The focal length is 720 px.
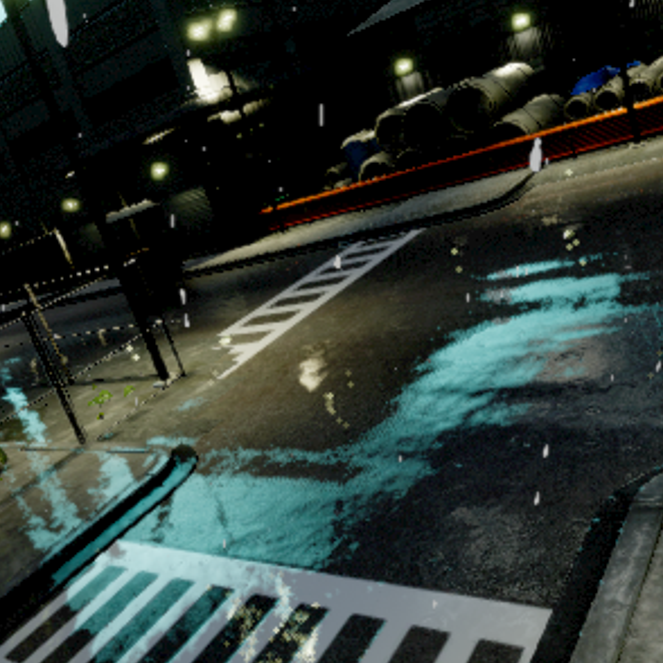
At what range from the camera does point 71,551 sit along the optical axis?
10.4 metres

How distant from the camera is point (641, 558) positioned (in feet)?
22.3

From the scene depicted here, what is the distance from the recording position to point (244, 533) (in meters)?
9.75

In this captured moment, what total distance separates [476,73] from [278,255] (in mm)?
15060

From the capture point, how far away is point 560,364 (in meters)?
11.9

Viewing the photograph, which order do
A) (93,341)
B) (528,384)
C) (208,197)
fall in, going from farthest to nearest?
(208,197) > (93,341) > (528,384)

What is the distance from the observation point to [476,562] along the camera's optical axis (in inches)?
308

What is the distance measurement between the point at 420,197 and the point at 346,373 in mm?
17505

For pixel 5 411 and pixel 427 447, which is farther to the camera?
pixel 5 411

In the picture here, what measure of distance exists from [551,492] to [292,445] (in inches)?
183

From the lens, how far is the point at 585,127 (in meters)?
27.1

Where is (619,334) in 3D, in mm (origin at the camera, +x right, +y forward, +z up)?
(4509, 12242, -71)

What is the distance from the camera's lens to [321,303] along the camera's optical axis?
20.4 m

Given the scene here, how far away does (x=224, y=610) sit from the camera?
824cm

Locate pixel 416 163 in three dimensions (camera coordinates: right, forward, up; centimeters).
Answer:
(374, 3496, 787)

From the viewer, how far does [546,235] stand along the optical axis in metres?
19.4

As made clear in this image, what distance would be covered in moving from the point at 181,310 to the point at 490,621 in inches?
816

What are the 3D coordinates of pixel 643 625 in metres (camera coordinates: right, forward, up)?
(2.46, 6.08, -2.37)

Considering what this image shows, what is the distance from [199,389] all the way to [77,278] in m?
31.8

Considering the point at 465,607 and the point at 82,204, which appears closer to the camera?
the point at 465,607

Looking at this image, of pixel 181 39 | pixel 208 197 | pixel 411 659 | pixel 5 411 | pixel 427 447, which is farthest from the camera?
pixel 208 197

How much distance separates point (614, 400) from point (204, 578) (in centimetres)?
597
